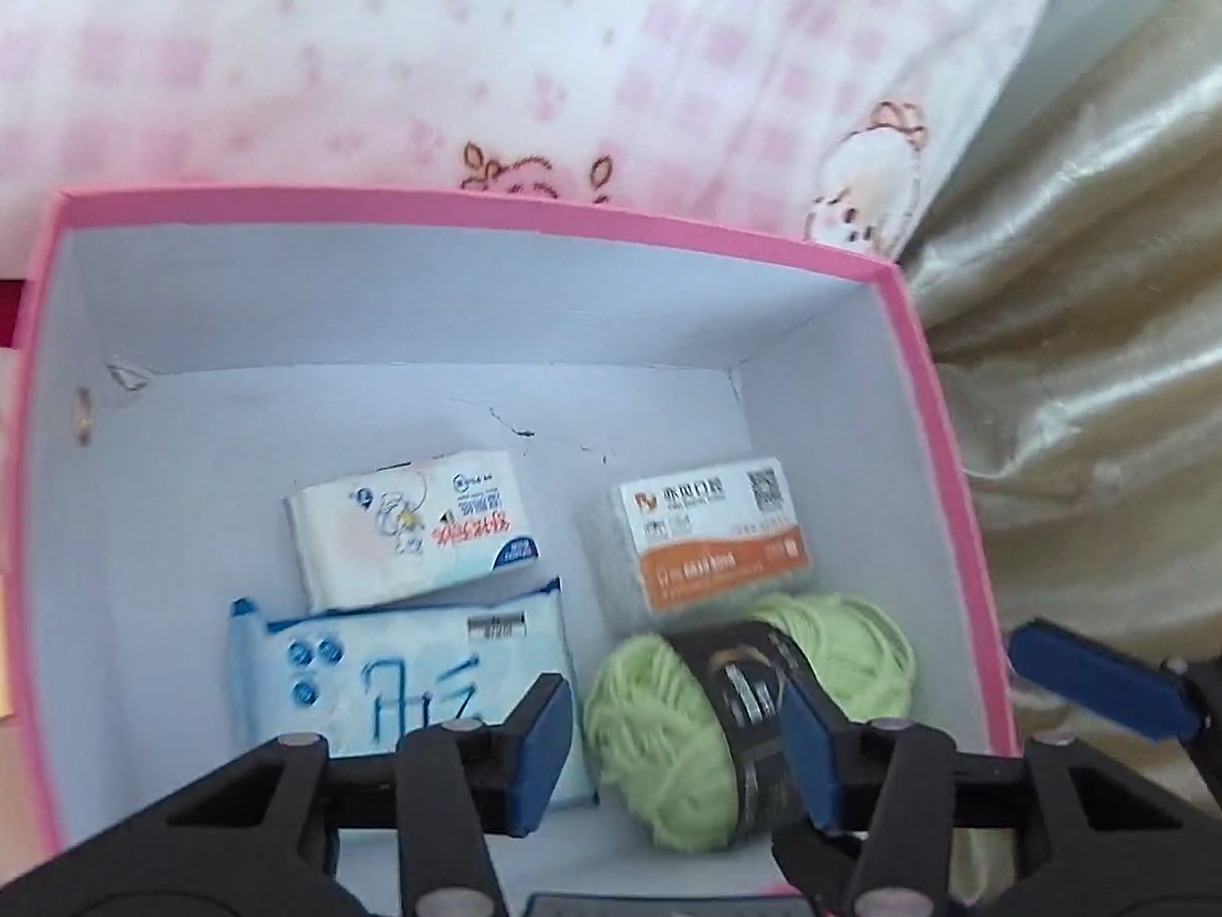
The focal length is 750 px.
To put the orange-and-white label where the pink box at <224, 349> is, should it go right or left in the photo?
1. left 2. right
1.
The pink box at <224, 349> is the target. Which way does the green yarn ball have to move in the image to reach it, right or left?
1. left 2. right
1.
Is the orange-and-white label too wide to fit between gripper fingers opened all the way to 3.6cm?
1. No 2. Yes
2.
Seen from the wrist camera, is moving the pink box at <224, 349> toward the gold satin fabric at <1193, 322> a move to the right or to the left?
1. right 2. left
1.
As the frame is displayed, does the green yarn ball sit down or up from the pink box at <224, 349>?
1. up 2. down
2.
